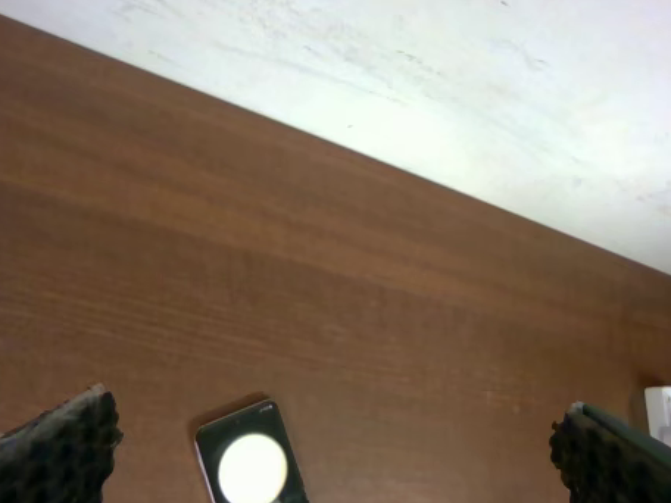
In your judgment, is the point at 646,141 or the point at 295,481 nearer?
the point at 295,481

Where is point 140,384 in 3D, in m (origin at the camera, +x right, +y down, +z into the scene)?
(-0.151, 0.103, 0.371)

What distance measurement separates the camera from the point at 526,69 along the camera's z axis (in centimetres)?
40.9

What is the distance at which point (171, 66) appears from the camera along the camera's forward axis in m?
0.45

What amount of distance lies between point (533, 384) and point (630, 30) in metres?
0.38

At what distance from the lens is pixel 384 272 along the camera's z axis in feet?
1.66

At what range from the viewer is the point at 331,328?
45.9cm

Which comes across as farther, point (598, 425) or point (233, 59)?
point (233, 59)

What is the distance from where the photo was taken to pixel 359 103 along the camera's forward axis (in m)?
0.47

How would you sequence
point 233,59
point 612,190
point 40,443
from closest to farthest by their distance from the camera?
point 40,443, point 233,59, point 612,190

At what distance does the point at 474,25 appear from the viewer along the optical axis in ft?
1.23

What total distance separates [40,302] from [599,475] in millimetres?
385

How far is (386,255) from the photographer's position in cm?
51.6

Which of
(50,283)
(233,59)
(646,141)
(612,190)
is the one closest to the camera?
(50,283)

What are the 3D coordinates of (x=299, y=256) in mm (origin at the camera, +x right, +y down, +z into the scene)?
(-35, 5, 469)

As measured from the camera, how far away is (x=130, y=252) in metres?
0.40

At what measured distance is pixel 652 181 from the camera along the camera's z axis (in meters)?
0.54

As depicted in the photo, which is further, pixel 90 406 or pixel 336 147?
pixel 336 147

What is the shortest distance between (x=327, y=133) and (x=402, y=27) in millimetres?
159

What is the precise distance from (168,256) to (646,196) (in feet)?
1.79

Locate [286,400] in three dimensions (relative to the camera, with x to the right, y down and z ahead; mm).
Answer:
(-43, 131, 417)

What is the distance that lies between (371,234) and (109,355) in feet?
0.91
